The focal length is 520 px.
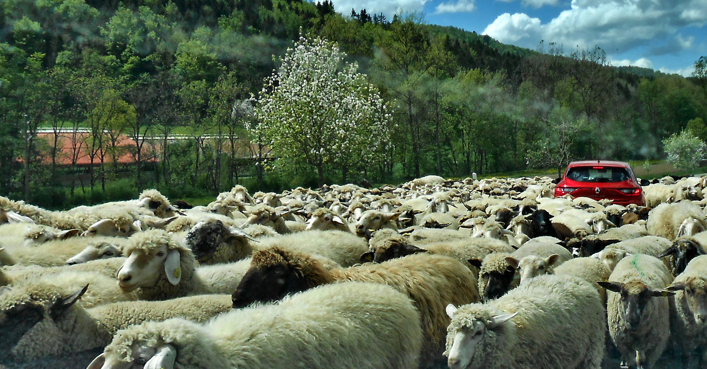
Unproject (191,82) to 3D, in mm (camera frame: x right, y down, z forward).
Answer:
(-10964, -6909, 35344)

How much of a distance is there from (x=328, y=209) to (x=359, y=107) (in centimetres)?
2029

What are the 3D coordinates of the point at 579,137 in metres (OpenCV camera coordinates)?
(19.94, -4.11, 46.06)

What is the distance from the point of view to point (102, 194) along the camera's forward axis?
80.4 feet

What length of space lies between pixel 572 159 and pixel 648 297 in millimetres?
40912

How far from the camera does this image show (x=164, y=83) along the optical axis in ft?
110

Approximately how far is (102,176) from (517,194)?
1997 centimetres

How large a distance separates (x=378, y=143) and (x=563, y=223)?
21194mm

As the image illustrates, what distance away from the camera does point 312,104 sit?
26125 mm

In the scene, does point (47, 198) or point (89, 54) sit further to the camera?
point (89, 54)

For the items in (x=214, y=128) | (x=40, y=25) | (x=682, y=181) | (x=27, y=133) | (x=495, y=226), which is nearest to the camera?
(x=495, y=226)

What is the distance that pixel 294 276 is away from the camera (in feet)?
13.2

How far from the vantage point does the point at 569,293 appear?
4.18 metres

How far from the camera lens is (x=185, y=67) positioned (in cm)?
5066

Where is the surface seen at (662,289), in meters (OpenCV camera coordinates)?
(2.67, 0.91, 4.52)

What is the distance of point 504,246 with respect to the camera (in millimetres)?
6090

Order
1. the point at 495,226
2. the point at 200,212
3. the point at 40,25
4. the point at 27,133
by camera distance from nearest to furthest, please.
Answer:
1. the point at 495,226
2. the point at 200,212
3. the point at 27,133
4. the point at 40,25

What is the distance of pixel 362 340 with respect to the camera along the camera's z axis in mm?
3270

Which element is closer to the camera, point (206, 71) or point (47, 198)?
point (47, 198)

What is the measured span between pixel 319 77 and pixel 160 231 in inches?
934

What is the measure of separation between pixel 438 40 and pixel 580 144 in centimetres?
1626

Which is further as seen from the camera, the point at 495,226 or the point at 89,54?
the point at 89,54

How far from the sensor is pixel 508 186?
20.3m
